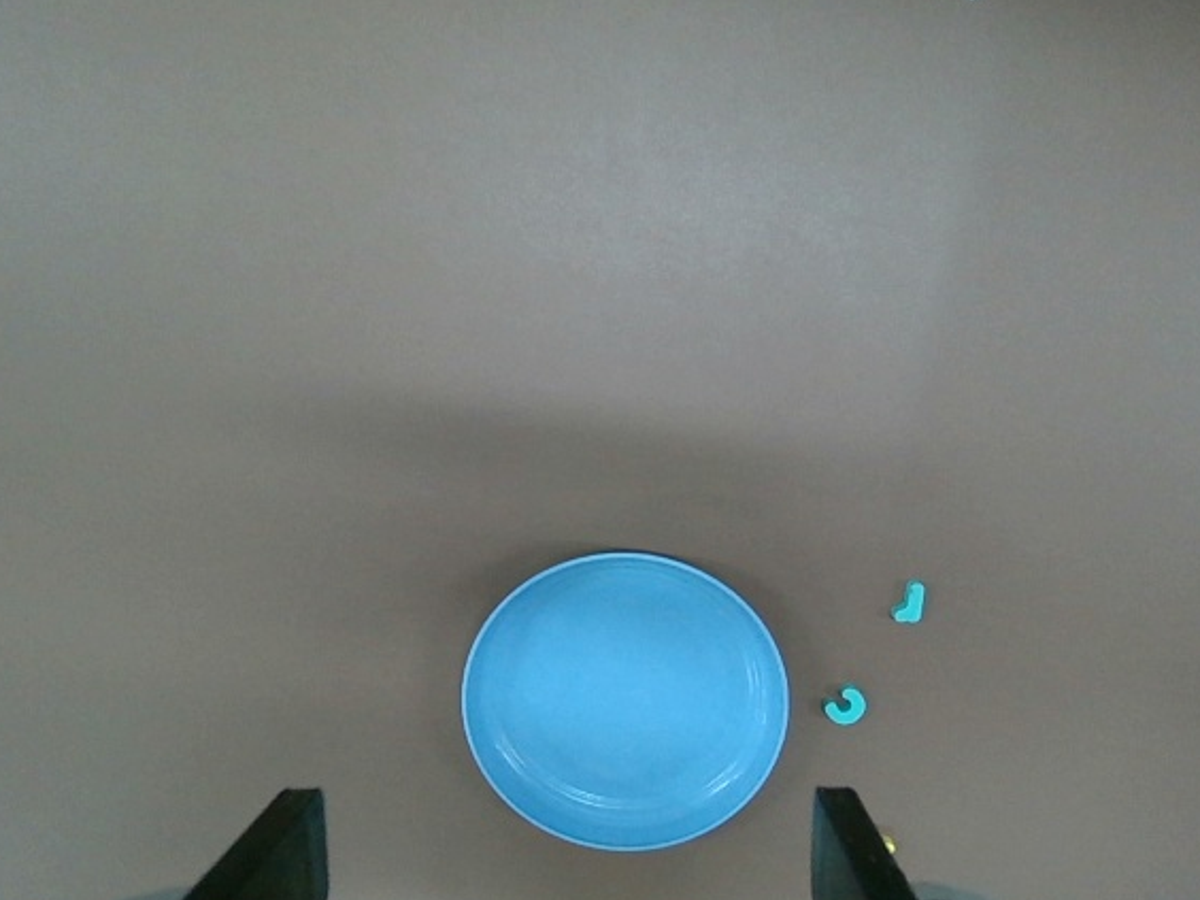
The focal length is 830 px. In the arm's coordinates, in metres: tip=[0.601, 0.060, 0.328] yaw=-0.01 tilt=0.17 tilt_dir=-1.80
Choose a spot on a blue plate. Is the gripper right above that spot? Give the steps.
Blue plate: pixel (624, 688)
Where the gripper would land: (626, 457)
Gap right in the image: about -0.004 m
Gap up in the image: about -0.146 m
Image right, in the arm's axes = (cos(yaw), sin(yaw)) = (cos(-0.01), sin(-0.01)) = (1.000, -0.010)
Image up, in the arm's axes = (-sin(yaw), cos(yaw)) = (0.010, 1.000)
Move = gap right * image right + gap up * image up = -0.004 * (1.000, -0.010) + (-0.146) * (0.010, 1.000) = (-0.005, -0.146) m
New position = tip + move = (0.601, 0.060) + (-0.005, -0.146) = (0.596, -0.086) m
Distance to move = sqrt((-0.005)^2 + (-0.146)^2) = 0.146 m
Lined up (within 0.02 m)? 0.146 >= 0.02, so no
